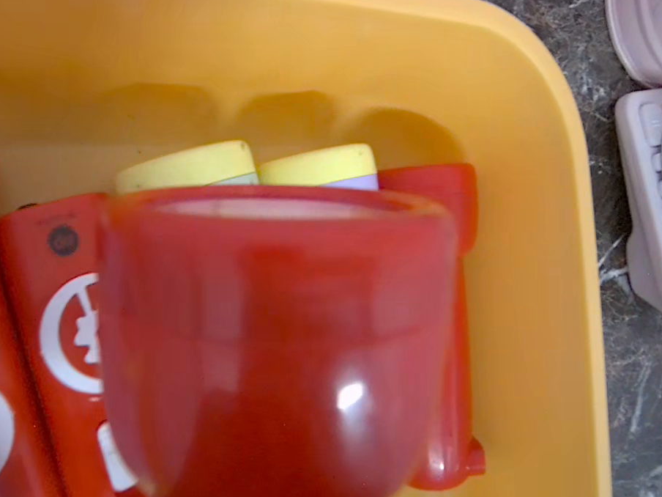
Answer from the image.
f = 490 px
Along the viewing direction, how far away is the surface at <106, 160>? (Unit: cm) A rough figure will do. 16 centimeters
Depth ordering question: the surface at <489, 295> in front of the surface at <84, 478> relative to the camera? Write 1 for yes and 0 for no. 0
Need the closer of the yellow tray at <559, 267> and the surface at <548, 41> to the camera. The yellow tray at <559, 267>
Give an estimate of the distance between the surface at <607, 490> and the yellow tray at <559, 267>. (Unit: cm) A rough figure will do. 7 centimeters
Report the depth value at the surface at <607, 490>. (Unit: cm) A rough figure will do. 18 centimeters
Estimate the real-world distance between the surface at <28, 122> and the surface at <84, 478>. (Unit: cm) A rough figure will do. 10 centimeters
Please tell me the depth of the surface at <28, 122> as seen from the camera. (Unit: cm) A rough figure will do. 15 centimeters
